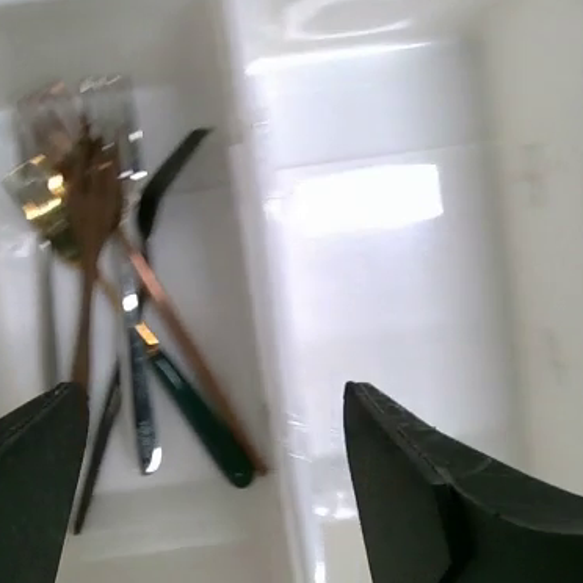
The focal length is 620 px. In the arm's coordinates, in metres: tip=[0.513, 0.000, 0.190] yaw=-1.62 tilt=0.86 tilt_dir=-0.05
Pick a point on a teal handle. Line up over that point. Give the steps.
Teal handle: at (210, 430)
Going straight down, the gripper lands at: (224, 351)
Offset right in the picture ≈ -0.007 m
Offset up in the picture ≈ -0.039 m
Picture right, in the arm's axes = (cos(yaw), sin(yaw)) = (cos(-1.62), sin(-1.62)) = (-0.049, -0.999)
Picture up, in the arm's axes = (-sin(yaw), cos(yaw)) = (0.999, -0.049)
Move = offset right × picture right + offset up × picture up = -0.007 × (-0.049, -0.999) + (-0.039) × (0.999, -0.049) = (-0.039, 0.009) m
Goal = tip + move = (0.513, 0.000) + (-0.039, 0.009) = (0.474, 0.009) m
Length of the move = √((-0.039)² + 0.009²) = 0.040 m
Lined up already (within 0.02 m)? 0.040 ≥ 0.02, so no
